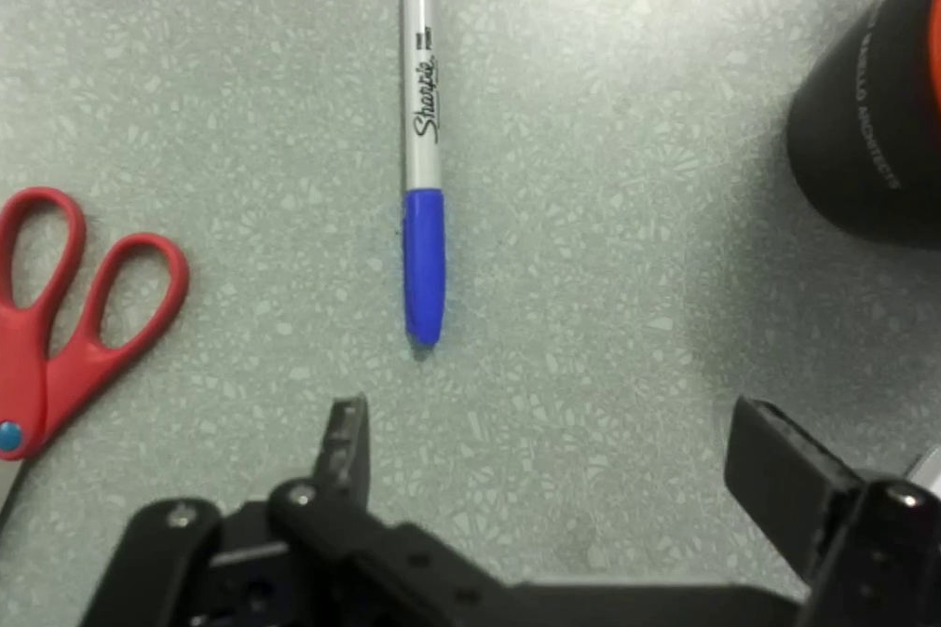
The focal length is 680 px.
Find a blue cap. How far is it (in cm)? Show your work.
Location: (425, 273)
Edge pixels: (422, 190), (427, 346)
Apparent span = sqrt((427 - 422)^2 + (346 - 190)^2) = 156 px
True span ≈ 5.2 cm
Depth = focal length * true span / apparent span = 680 * 5.2 / 156 = 22.7 cm
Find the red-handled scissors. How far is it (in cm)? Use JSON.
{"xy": [44, 385], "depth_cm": 24.1}
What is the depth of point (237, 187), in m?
0.243
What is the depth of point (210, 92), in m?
0.242
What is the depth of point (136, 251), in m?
0.244
